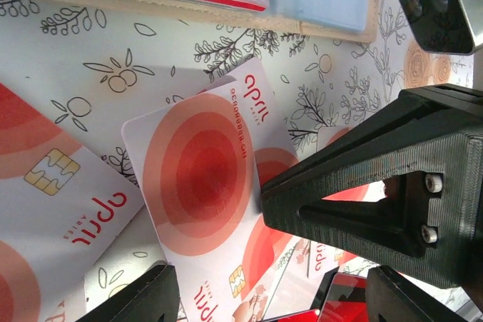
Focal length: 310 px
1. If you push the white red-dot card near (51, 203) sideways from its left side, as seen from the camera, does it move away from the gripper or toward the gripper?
Toward the gripper
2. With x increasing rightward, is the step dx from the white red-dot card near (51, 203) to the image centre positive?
Yes
